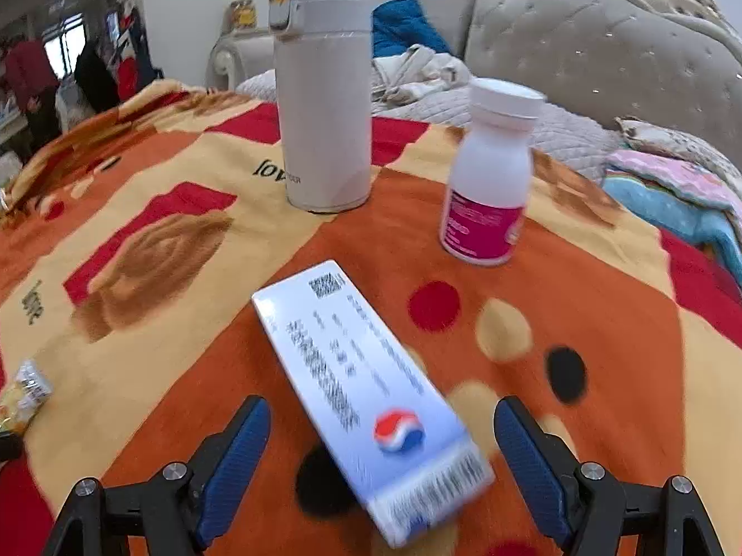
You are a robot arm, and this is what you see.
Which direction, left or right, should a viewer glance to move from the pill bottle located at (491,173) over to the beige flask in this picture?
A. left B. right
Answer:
A
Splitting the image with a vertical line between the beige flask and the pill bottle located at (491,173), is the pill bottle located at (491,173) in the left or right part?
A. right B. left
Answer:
A
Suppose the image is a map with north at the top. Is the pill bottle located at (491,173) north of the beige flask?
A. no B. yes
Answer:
A
